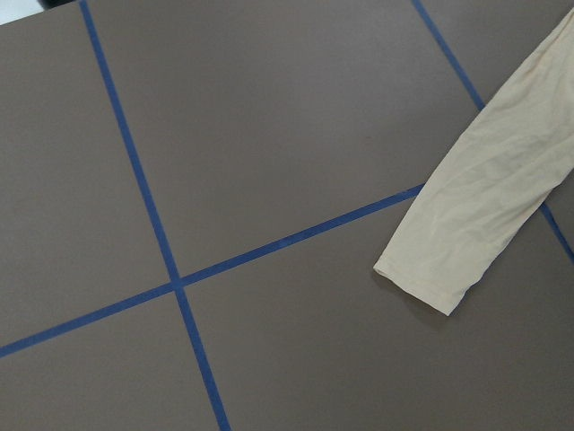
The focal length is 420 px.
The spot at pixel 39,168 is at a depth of 0.453 m.
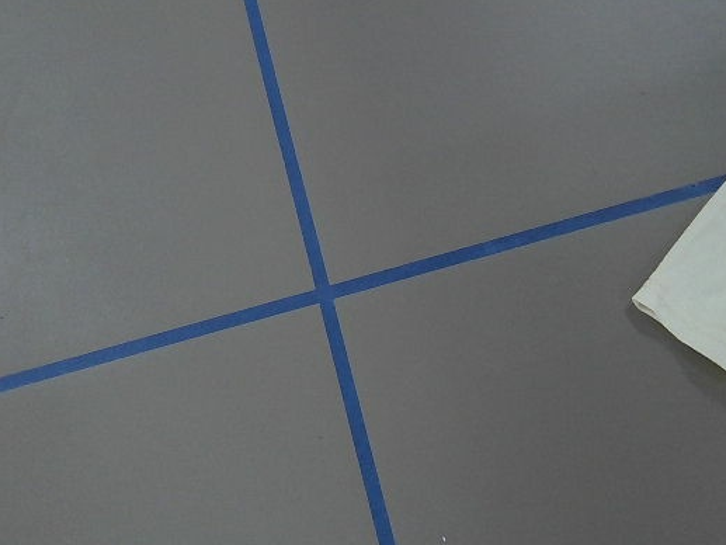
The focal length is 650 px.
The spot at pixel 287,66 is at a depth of 0.497 m.
